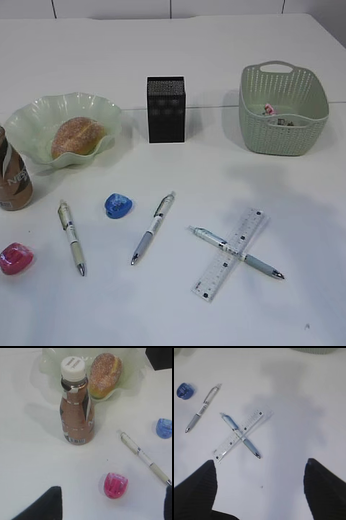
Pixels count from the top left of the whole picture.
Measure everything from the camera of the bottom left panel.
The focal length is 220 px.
1. Give your best guess for how wide the pink sharpener near column 114, row 484 is. Tell me briefly.
Something like 3.9 cm.
